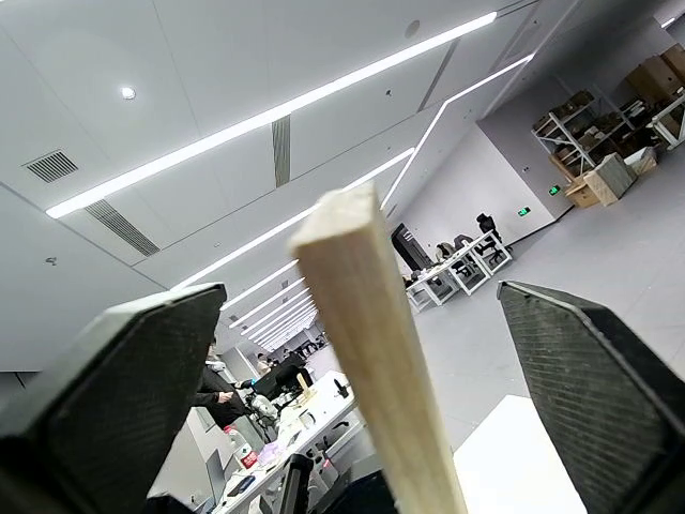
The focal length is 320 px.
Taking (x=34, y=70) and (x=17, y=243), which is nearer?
(x=34, y=70)

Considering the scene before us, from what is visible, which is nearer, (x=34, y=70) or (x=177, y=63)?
(x=34, y=70)

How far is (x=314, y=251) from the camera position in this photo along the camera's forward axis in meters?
0.07

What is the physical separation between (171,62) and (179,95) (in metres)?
0.20

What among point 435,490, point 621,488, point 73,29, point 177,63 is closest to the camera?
point 621,488

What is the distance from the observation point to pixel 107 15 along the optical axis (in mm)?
1435

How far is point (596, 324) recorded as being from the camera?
6.2 centimetres

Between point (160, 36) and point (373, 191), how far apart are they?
2.18 metres

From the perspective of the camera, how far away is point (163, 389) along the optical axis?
0.223 feet

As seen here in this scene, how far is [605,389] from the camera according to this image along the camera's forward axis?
0.06 metres

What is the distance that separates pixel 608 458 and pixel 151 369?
3.63 inches

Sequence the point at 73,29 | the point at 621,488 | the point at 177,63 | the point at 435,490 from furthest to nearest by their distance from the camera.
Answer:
the point at 177,63 → the point at 73,29 → the point at 435,490 → the point at 621,488

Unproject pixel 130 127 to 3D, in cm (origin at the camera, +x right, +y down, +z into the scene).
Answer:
(-132.2, -85.1, 190.5)

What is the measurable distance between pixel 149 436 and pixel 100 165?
2520 millimetres

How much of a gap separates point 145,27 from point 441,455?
2.19m

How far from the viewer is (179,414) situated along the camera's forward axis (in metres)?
0.08

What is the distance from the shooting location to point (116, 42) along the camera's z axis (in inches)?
60.38

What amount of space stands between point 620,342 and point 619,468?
24mm

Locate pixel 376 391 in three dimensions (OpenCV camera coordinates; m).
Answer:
(0.005, 0.026, 0.072)

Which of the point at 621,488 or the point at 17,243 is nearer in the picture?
the point at 621,488

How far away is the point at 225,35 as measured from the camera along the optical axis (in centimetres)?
183.9

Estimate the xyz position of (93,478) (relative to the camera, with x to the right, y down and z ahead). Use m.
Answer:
(-0.048, 0.037, 0.059)

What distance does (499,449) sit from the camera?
67.3 centimetres
